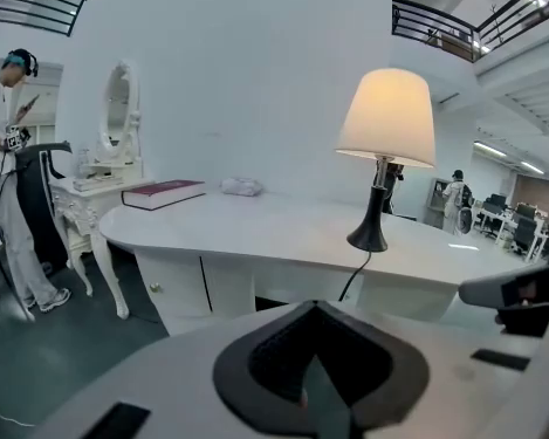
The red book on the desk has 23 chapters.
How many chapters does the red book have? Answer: The red book has 23 chapters.
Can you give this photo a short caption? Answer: A white desk in a bright workspace
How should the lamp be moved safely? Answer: Switch it off and let it cool, then lift it by its dark base while keeping the cord clear.
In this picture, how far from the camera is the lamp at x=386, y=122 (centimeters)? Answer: 22.9
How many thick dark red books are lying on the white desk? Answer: There is one dark red book on the desk.
